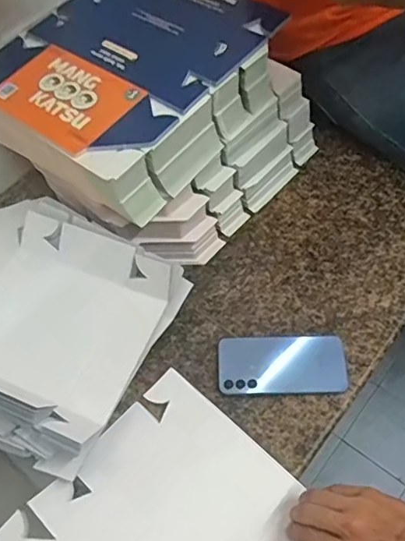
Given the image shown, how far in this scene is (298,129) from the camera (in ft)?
2.60

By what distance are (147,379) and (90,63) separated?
40.3 centimetres

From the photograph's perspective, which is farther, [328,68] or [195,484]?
[328,68]

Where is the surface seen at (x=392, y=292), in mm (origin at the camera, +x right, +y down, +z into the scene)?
(257, 30, 704)

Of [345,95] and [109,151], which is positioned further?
[345,95]

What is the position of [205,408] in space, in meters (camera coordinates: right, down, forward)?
(0.003, 0.169, 0.627)

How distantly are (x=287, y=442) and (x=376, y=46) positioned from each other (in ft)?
1.72

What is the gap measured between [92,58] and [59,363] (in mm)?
389

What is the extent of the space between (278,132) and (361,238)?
0.657 feet

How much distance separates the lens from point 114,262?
2.217 ft

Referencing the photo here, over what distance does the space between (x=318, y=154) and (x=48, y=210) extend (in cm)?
42.9

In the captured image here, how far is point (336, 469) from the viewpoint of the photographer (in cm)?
137.2

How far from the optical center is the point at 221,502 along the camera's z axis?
1.903 feet

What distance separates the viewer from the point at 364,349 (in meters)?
0.66

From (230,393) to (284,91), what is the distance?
0.43 metres

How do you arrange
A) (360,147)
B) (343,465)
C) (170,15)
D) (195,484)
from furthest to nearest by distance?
(343,465) → (360,147) → (170,15) → (195,484)

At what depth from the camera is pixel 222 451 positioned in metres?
0.61

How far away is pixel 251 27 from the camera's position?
0.70 meters

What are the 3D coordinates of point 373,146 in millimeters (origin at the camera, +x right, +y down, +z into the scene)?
(264, -191, 815)

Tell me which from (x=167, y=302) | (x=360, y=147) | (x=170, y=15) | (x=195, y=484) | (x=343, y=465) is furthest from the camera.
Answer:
(x=343, y=465)

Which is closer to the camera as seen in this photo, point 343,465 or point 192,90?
point 192,90

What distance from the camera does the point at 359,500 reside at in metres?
0.50

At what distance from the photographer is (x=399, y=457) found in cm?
135.2
